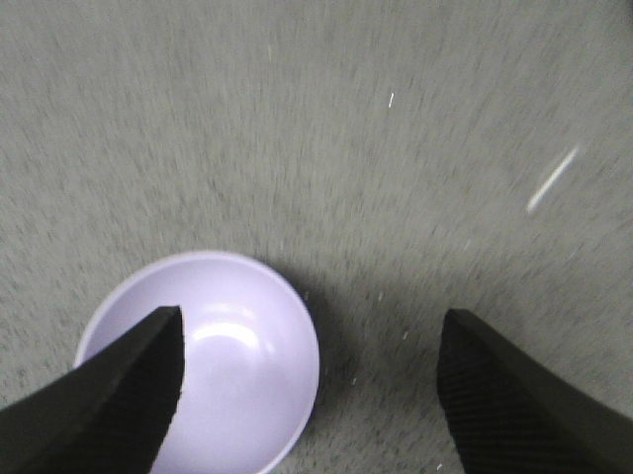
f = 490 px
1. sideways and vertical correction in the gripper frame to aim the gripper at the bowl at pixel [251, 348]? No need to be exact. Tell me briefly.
Move 38 mm to the left and 114 mm down.
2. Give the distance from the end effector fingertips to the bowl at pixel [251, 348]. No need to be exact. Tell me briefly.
Something like 198 mm.
